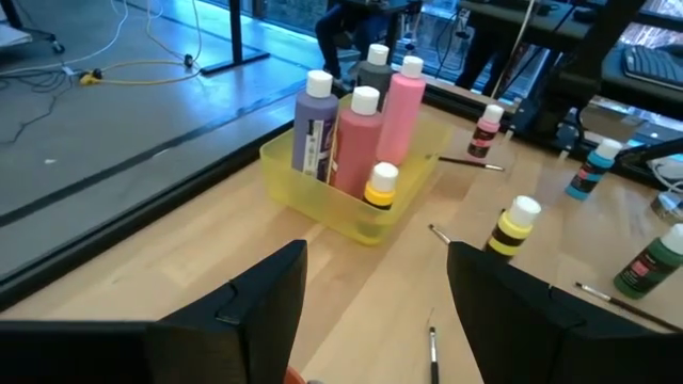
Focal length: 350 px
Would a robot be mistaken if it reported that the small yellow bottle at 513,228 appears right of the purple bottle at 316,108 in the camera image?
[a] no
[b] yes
a
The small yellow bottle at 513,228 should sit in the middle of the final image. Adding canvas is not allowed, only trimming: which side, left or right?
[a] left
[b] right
a
